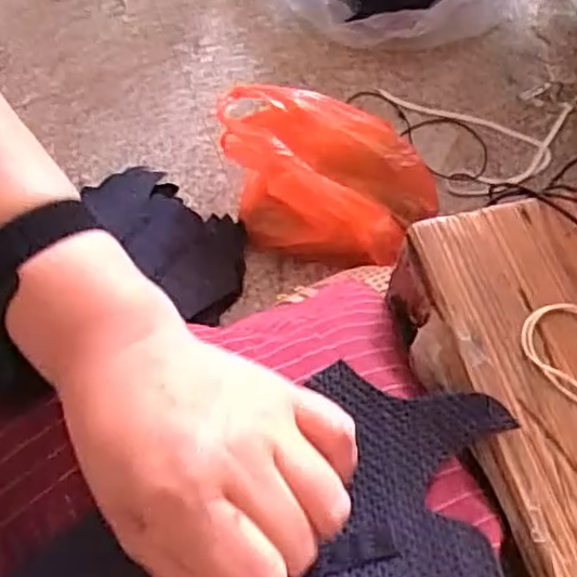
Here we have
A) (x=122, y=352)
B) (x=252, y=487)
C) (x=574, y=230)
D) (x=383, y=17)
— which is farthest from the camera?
(x=383, y=17)

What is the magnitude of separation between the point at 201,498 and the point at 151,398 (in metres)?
0.05

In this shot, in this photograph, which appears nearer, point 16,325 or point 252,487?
point 252,487

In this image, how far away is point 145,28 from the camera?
1.00m

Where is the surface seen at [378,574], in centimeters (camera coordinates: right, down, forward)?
(3.8, 11.7, 31.5)

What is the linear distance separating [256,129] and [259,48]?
0.24 meters

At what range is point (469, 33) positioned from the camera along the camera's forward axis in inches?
38.14

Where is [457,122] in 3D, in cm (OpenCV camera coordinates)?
(23.6, -23.3, 94.7)

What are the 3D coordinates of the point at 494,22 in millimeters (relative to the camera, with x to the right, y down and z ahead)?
(305, -394, 977)

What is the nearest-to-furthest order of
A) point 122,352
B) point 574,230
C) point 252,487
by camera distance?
point 252,487
point 122,352
point 574,230

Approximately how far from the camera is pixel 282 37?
0.99 m

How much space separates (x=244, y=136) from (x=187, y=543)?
0.62 metres

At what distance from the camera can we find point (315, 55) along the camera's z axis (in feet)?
3.23

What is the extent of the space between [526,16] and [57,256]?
3.018 ft

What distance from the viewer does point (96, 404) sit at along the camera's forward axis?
290 millimetres

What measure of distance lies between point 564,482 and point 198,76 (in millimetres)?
793

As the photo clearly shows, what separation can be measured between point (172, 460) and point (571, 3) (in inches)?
42.15

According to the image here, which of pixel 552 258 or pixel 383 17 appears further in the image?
pixel 383 17

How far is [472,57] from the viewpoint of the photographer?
0.97 metres

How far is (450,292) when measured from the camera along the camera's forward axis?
0.36 meters

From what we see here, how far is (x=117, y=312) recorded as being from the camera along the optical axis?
31.0 cm

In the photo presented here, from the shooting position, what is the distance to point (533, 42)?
1000 mm

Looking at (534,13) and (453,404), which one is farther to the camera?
(534,13)
